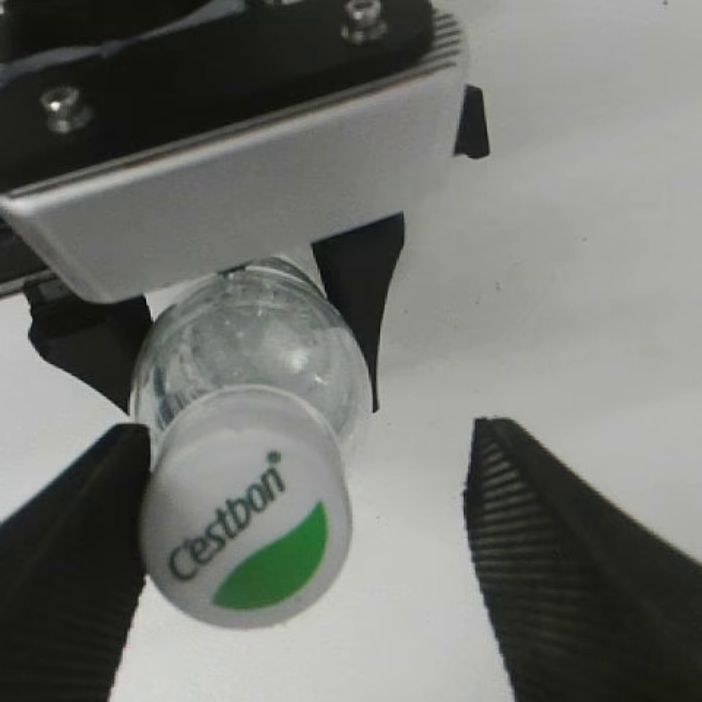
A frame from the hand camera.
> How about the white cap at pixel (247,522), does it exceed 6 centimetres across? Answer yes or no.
no
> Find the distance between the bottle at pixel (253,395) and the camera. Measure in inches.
4.3 inches
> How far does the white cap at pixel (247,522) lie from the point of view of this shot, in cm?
9.6 centimetres
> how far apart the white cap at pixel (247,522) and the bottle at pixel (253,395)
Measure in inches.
0.8 inches
